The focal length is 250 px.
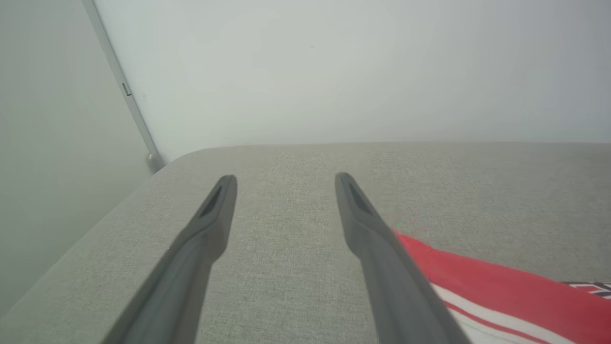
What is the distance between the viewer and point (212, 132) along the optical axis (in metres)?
0.743

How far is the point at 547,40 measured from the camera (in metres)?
0.475

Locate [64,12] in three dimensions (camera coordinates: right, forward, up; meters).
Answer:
(-0.553, 0.509, 0.364)

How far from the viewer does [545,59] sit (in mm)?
493

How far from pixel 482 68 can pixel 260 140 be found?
569 millimetres

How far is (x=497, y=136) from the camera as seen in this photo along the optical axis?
1.964 ft

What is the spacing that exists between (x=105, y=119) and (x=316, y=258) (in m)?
0.714

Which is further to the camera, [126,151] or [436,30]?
[126,151]

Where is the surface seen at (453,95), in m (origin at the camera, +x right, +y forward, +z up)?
(0.338, 0.566, 0.175)

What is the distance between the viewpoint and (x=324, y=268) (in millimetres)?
242

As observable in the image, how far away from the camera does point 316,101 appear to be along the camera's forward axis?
2.073 ft

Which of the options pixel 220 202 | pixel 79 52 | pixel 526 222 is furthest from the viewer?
pixel 79 52

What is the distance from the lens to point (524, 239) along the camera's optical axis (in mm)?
244

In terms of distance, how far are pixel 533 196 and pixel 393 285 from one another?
13.27 inches

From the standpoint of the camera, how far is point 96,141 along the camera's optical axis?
622 millimetres

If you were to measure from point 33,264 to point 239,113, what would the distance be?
1.892 feet

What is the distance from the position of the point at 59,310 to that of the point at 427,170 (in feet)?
1.532

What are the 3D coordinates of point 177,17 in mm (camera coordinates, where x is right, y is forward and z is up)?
(-311, 572, 376)

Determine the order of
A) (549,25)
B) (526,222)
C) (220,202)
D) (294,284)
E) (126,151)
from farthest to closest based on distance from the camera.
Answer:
(126,151)
(549,25)
(526,222)
(294,284)
(220,202)

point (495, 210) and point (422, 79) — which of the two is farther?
point (422, 79)

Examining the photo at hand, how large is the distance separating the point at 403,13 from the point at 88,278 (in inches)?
26.25

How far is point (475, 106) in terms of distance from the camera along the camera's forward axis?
0.571 m

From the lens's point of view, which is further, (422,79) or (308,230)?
(422,79)
